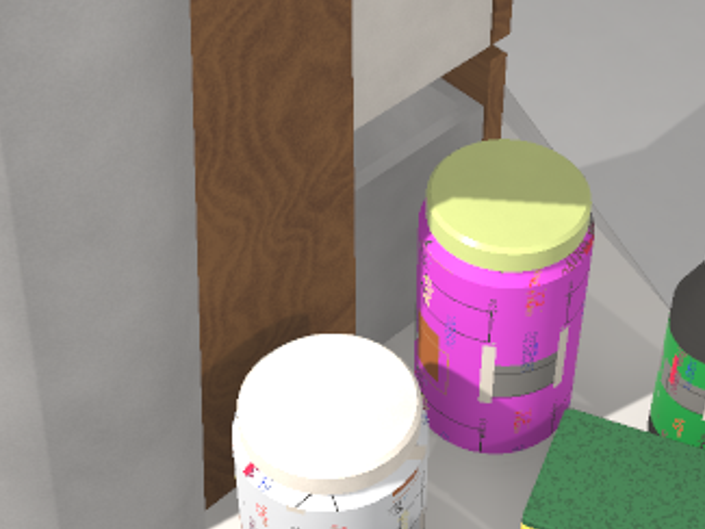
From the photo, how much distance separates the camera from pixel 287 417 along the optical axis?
639 mm

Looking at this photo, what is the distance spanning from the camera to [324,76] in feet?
2.005

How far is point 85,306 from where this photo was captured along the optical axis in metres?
0.320

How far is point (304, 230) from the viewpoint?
662 mm

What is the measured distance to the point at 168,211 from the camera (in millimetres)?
320

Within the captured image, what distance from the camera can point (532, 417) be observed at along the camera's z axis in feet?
2.386

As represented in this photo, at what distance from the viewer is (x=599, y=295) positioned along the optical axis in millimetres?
821

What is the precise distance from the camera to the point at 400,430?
0.633m
